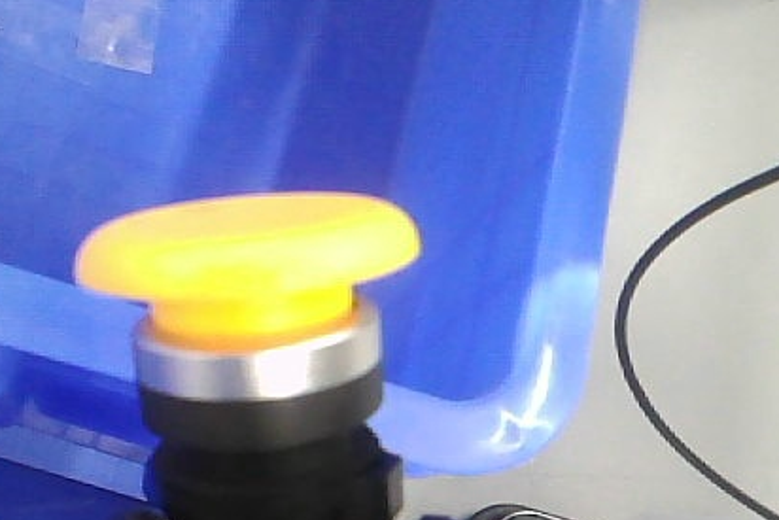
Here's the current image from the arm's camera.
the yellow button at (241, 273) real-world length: 3.7 cm.
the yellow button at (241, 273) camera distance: 9.8 cm.
